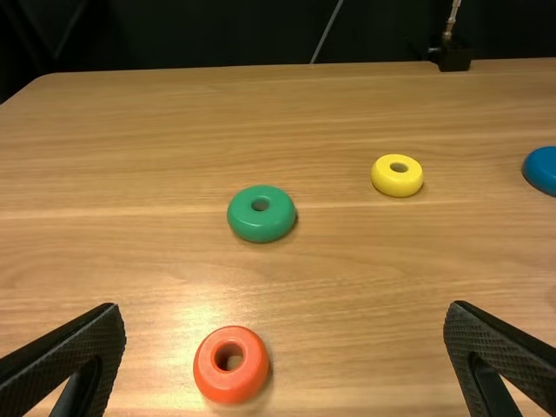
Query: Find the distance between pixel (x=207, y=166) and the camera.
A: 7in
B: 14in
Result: B
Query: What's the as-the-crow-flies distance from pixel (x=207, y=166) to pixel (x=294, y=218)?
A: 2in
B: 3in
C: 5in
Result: C
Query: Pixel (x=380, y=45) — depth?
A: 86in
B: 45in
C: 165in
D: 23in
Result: D
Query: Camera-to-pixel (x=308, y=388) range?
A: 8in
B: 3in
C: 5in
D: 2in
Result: A
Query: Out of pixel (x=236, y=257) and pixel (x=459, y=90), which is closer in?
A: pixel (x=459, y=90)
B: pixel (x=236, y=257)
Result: B
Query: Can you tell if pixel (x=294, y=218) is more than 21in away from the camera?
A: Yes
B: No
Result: B
